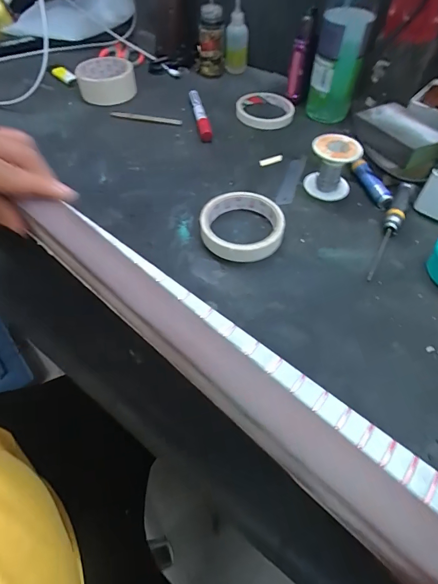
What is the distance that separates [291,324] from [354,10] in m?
0.411

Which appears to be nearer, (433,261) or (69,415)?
(433,261)

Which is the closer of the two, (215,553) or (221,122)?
(221,122)

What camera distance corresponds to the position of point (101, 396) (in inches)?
12.10

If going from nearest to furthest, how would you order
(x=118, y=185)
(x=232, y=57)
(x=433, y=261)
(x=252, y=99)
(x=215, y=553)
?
1. (x=433, y=261)
2. (x=118, y=185)
3. (x=252, y=99)
4. (x=232, y=57)
5. (x=215, y=553)

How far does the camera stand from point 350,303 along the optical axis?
0.327 m

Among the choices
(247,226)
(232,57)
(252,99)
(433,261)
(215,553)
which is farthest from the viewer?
(215,553)

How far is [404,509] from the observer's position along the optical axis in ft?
0.535

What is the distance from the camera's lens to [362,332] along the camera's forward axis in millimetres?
310

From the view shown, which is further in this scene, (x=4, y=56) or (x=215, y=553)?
(x=215, y=553)

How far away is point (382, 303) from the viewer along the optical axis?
33.1 cm

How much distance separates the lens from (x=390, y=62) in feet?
1.478

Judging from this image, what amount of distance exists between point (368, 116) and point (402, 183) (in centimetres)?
10.4

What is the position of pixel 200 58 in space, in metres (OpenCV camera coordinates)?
(-0.034, -0.420, 0.616)

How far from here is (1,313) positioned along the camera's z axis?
1.289 ft

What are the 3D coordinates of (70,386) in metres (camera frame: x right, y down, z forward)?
(-0.228, 0.145, 0.527)

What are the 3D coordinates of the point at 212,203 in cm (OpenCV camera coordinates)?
(-0.8, -10.1, 38.8)

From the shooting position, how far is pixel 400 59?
447 millimetres

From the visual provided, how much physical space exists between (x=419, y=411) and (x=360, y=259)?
0.158 m

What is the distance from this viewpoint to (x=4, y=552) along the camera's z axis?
0.241m

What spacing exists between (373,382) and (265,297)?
118 mm

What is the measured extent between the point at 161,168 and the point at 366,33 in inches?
12.48

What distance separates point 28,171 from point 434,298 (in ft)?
1.251
